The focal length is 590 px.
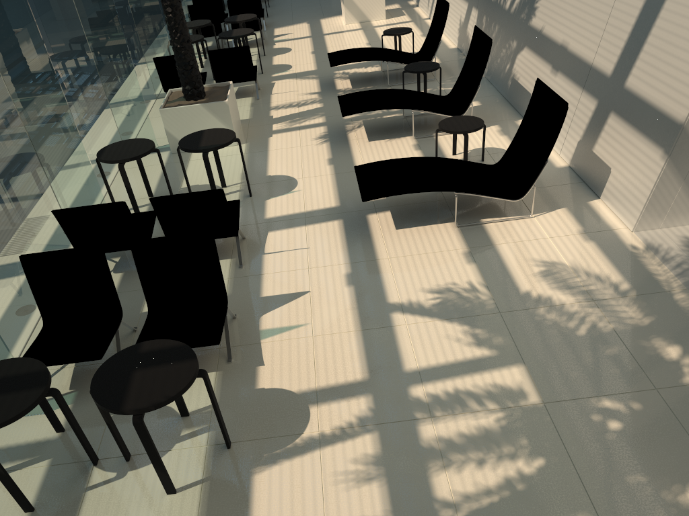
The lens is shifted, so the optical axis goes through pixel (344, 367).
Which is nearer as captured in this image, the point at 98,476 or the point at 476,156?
the point at 98,476

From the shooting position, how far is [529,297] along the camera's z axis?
524cm

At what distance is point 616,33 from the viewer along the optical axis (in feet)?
20.6

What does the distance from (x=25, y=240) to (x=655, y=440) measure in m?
5.71

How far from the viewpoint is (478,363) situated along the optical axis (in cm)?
464

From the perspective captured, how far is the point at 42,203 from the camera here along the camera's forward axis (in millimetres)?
6102

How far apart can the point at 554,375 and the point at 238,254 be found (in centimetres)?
340

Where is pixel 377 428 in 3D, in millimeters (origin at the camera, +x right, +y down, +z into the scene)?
(235, 443, 4228)

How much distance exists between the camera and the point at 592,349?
4636 mm

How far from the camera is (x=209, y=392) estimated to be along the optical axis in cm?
385

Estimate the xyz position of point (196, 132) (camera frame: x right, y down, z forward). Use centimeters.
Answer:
(-180, -285, 711)

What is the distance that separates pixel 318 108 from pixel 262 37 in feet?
17.3

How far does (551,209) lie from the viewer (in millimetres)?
6396

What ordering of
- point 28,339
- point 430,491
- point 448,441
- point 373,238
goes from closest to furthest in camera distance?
point 430,491, point 448,441, point 28,339, point 373,238

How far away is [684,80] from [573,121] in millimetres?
1956

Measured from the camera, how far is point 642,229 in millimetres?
5871

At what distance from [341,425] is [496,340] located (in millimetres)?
1536

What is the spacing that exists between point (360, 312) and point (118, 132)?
5726 millimetres

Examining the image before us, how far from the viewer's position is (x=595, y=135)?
6607mm

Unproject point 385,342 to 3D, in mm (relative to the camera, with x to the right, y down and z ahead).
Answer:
(344, -209, 4957)

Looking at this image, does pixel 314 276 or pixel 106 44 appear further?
pixel 106 44

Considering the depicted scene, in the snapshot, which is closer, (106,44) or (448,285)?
(448,285)

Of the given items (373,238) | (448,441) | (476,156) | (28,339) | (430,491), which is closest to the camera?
(430,491)
